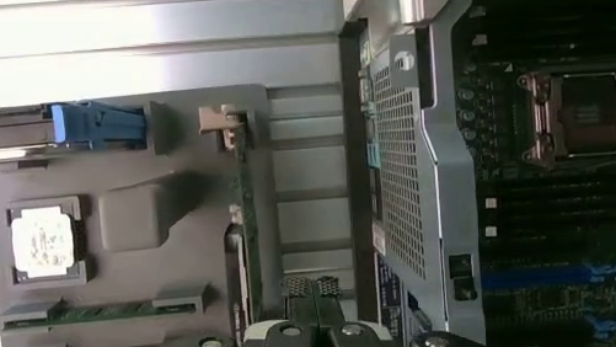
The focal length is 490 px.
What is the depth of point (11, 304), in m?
0.360
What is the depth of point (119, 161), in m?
0.361
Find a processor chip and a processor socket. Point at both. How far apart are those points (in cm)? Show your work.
Processor chip: pixel (44, 252), depth: about 34.7 cm
Processor socket: pixel (588, 108), depth: about 35.5 cm
Gap across the image: about 41.2 cm
Depth gap = 35.5 - 34.7 = 0.8 cm
Distance = sqrt(gap across the image^2 + depth gap^2) = sqrt(41.2^2 + 0.8^2) = 41.2 cm
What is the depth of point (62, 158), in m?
0.360
